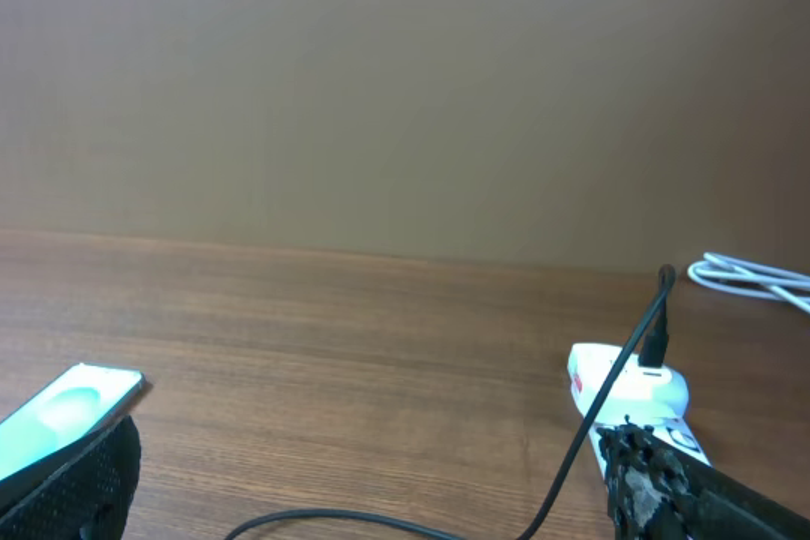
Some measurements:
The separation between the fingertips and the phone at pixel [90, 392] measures thirty-six centimetres.
